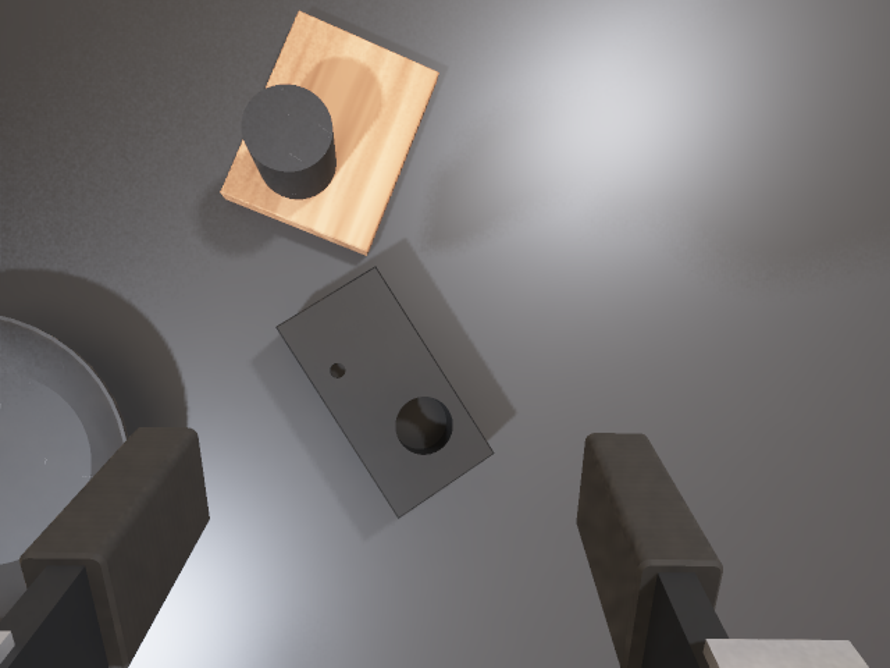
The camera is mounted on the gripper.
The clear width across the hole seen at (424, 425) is 2 cm.
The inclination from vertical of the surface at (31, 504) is 90 degrees.
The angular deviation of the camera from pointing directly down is 8 degrees.
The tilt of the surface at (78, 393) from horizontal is 34 degrees.
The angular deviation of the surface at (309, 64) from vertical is 90 degrees.
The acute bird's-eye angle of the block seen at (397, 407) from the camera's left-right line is 57 degrees.
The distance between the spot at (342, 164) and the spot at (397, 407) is 8 cm.
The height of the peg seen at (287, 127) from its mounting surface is 3 cm.
